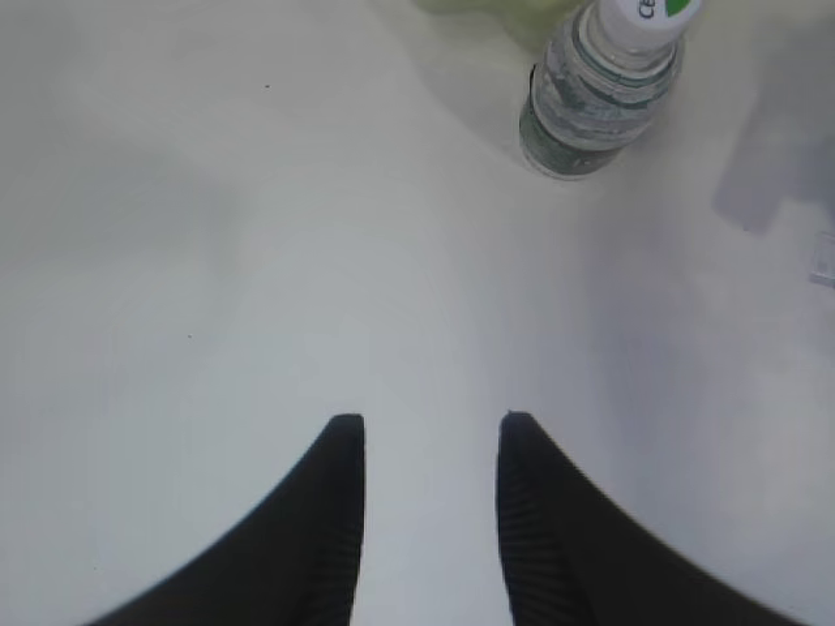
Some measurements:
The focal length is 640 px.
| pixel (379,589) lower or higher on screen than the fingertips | lower |
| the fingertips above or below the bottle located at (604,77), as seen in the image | below |
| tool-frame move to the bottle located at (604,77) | 3 inches to the right, 3 inches up and 6 inches forward |
